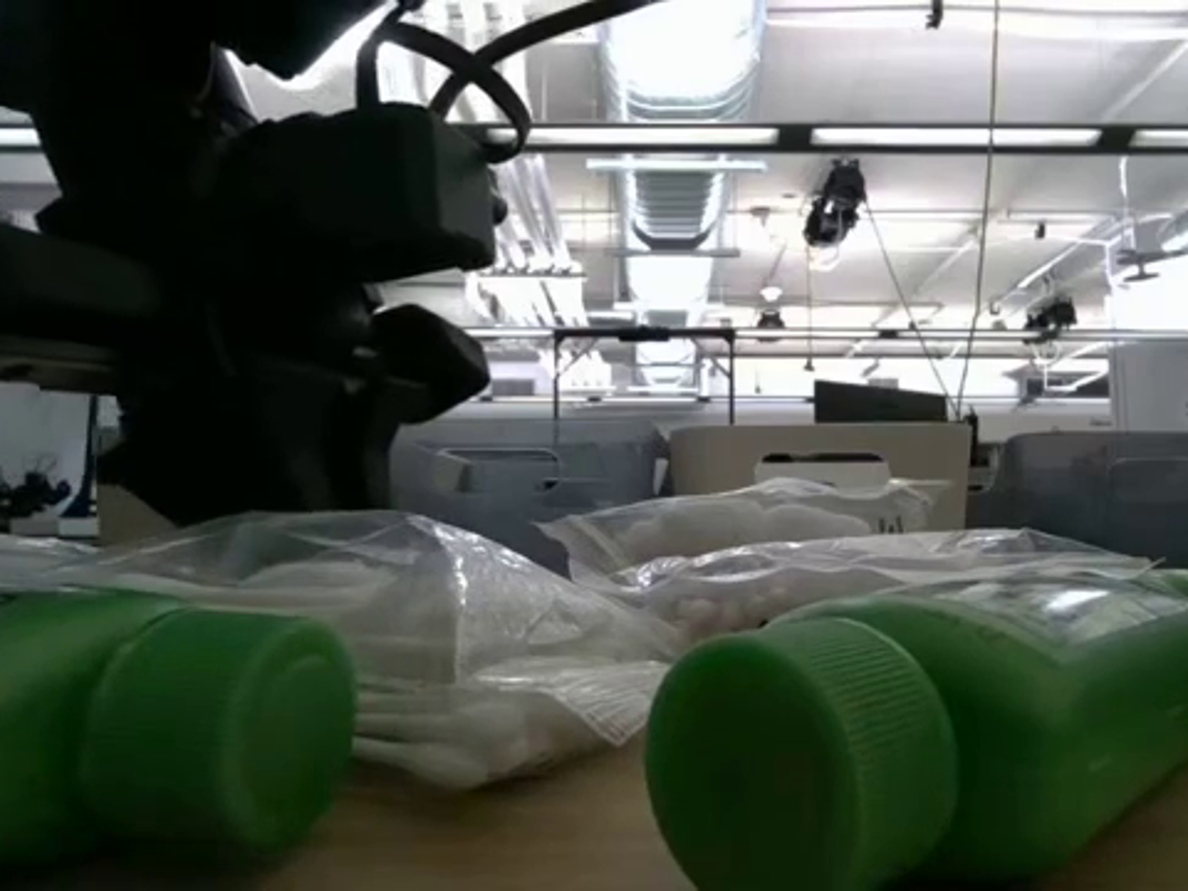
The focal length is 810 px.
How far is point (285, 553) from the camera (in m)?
0.210
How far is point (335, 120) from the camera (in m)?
0.196
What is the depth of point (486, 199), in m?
0.226
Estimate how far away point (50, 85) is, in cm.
21.2
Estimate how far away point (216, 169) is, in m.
0.202
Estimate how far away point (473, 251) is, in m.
0.229
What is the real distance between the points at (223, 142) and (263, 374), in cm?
7.1
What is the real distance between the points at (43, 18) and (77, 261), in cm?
11.8
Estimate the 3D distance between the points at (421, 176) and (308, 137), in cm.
3.1
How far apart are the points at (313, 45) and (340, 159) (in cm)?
5.6
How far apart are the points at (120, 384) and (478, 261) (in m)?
0.096
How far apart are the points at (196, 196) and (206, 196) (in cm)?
0.3
